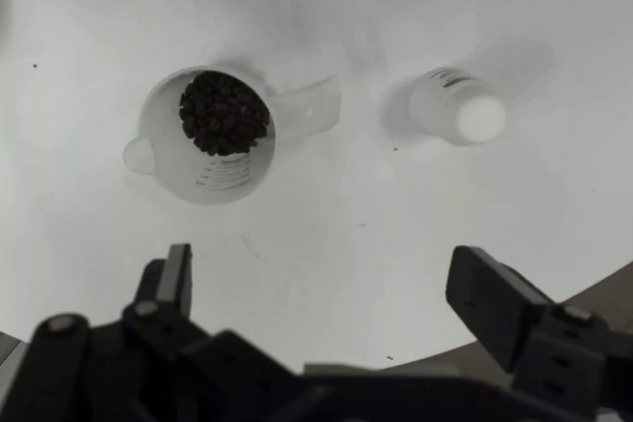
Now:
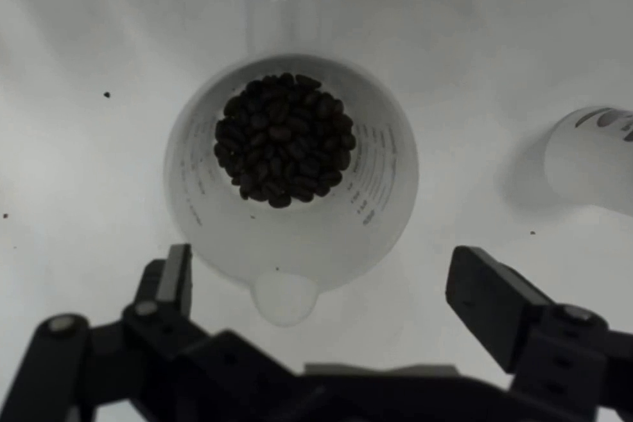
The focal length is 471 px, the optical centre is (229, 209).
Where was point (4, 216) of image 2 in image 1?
[34, 67]
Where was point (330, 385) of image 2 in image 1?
on the gripper
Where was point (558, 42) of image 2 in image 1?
[431, 22]
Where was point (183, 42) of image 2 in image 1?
out of view
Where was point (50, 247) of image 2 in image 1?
[63, 97]
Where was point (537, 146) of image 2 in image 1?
[405, 91]
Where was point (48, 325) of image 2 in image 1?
on the gripper
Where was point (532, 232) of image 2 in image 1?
[391, 152]
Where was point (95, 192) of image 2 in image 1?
[103, 62]
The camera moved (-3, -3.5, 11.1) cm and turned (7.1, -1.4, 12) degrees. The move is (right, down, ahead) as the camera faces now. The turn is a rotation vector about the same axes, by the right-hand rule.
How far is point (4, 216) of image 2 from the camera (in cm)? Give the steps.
In image 1: (34, 67)
Lens distortion: small
With the camera's turn undone = (34, 67) rotated by (-7.1, 1.4, -12) degrees = (33, 170)
Parallax in y = 170 - 216 = -46 px
Pixels from centre = 170 - 209 = -39 px
Depth = (focal length * move down - pixels from centre * move ahead) / parallax = (471 * (-3.5) - (-39) * 11.1) / (-46) = (-1648.5 - (-432.9)) / (-46) = -1215.6 / (-46) = 26.4 cm
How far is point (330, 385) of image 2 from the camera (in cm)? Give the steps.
In image 1: it moves with the camera, so can't triangulate
Depth ~ 8.7 cm
